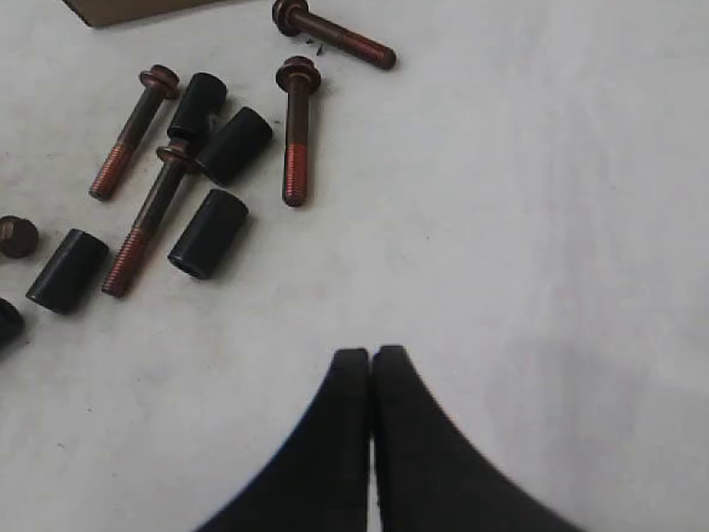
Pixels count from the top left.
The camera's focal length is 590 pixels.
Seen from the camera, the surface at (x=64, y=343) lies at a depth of 244mm.
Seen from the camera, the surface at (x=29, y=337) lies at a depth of 252mm.
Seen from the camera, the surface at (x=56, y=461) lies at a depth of 219mm.
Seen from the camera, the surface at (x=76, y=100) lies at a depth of 324mm.
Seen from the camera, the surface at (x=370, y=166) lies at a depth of 234mm.
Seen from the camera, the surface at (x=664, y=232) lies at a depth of 180mm.
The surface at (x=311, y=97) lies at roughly 265mm from the camera.
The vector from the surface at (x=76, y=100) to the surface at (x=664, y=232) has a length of 295mm.
